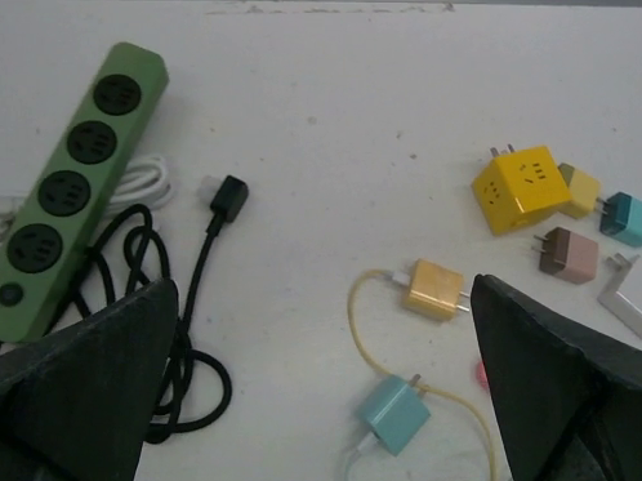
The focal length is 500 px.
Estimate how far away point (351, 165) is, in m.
0.49
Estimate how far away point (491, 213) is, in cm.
48.0
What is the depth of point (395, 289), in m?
0.45
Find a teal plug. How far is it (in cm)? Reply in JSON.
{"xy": [392, 410], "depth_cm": 37.3}
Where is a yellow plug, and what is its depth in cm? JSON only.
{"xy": [521, 188], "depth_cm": 44.5}
